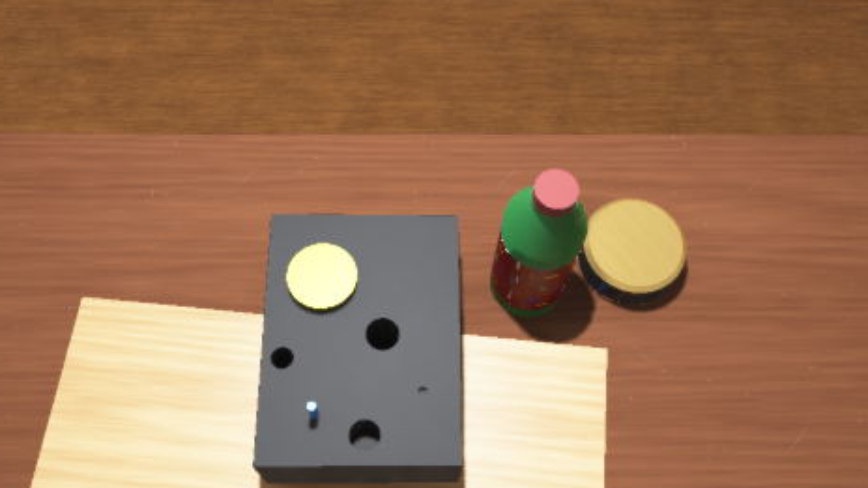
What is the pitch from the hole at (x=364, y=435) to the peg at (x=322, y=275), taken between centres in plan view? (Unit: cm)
12.2
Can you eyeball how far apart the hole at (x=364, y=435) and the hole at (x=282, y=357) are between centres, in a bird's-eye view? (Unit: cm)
8.3
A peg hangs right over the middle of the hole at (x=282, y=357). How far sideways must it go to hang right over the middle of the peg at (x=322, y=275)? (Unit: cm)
6.6
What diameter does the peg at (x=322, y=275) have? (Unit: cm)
5.1
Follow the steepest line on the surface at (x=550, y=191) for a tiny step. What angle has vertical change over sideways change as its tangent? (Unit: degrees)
0
